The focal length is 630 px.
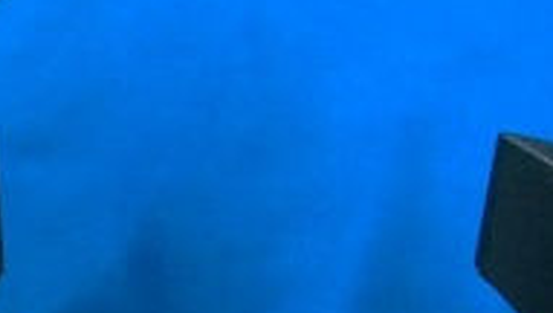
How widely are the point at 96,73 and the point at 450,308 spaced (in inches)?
3.65

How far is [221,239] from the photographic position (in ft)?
0.435

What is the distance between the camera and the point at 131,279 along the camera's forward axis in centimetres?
12.5

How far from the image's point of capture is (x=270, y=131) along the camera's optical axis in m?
0.146

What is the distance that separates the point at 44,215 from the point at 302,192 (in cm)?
5.6

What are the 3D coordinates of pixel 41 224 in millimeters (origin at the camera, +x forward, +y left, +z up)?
(128, 50, -14)

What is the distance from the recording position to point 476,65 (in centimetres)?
16.4

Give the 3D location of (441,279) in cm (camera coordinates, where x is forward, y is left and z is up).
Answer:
(13.5, -3.3, -2.5)

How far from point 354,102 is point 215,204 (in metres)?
0.043

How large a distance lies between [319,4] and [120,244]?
8.3cm

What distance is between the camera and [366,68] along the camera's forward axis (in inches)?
6.25

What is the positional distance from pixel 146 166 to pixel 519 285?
0.255ft

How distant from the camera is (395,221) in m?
0.140

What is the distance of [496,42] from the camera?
0.168 meters

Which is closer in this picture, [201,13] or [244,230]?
[244,230]

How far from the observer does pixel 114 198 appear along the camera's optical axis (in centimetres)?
13.3

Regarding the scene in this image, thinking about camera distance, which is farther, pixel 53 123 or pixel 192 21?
pixel 192 21

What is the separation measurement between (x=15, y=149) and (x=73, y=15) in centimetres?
3.8

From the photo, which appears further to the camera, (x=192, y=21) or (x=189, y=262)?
(x=192, y=21)

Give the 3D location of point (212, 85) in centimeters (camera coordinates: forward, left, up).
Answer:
(15.0, 1.6, 1.7)

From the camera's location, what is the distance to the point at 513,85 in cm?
16.2
